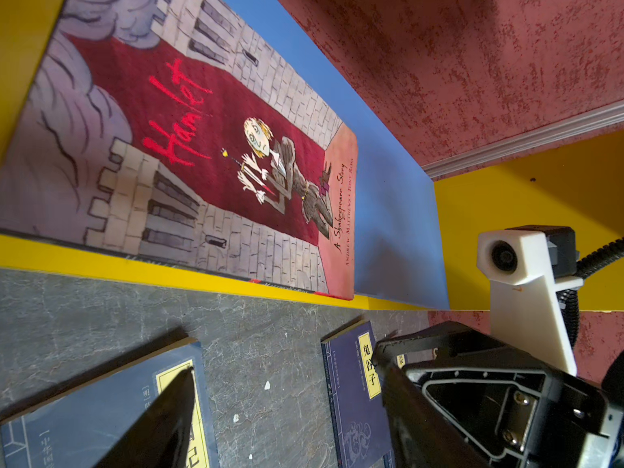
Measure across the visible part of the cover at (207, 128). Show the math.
Physical span ≈ 20.4 cm
Edge pixels: (28, 95), (356, 156)
Apparent span = √((356 − 28)² + (156 − 95)²) = 334 px
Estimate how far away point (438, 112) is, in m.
0.650
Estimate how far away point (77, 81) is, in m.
0.097
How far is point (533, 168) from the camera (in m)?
0.386
